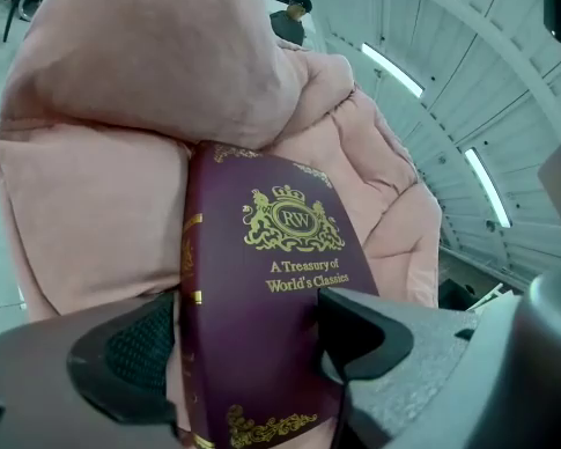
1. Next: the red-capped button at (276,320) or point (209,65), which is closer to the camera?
I can't find the red-capped button in this picture.
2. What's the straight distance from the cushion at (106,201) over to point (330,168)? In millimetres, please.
~455 mm
